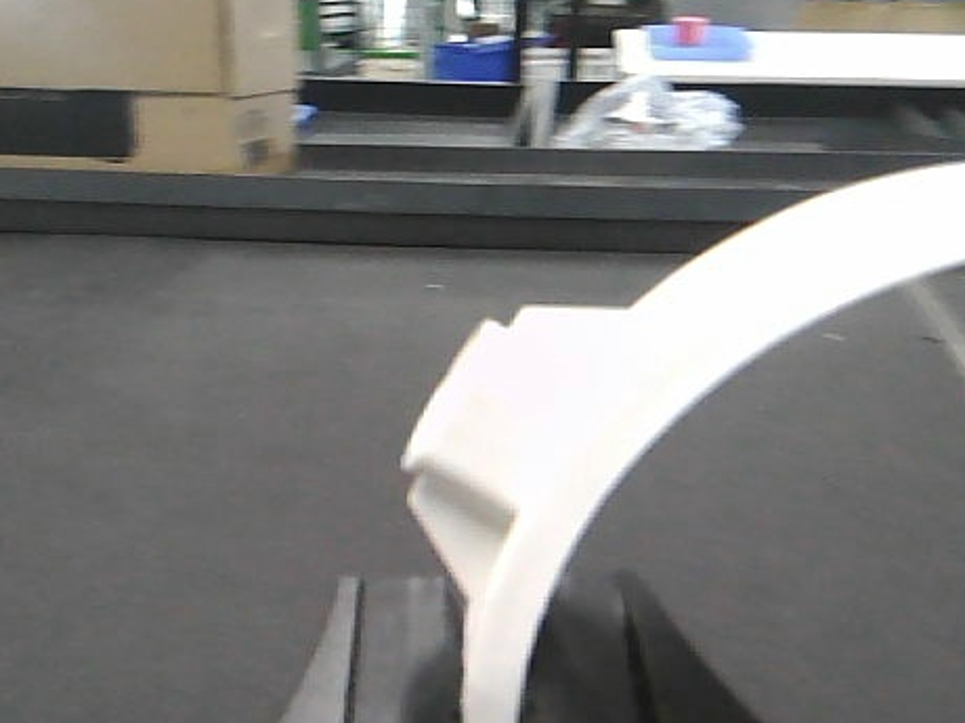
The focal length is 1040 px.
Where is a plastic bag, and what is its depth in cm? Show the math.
Position in the image: (638, 112)
Opposite edges: (576, 111), (737, 114)
Apparent span = √((737 - 576)² + (114 - 111)²) = 161 px
Real span ≈ 26.8 cm
Distance = focal length × real span / apparent span = 1040 × 26.8 / 161 = 173.1 cm
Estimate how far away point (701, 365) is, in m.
0.087
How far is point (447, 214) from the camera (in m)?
1.113
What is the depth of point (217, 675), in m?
0.576
